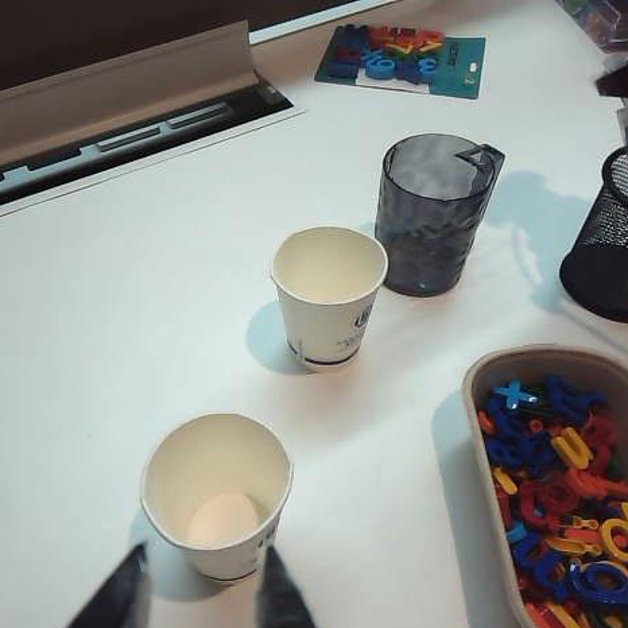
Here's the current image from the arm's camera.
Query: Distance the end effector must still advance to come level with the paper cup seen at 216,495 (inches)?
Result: 8.3
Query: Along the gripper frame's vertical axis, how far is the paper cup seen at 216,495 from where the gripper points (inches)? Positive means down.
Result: 7.6
